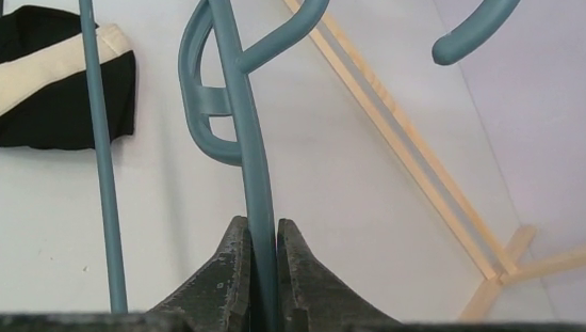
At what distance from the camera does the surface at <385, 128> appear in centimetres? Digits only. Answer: 63.1
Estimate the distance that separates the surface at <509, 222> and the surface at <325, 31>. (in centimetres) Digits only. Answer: 39.2
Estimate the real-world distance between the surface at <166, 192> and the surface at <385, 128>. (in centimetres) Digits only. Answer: 32.6
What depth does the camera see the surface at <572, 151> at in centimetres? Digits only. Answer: 67.6
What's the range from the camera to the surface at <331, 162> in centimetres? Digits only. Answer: 55.7
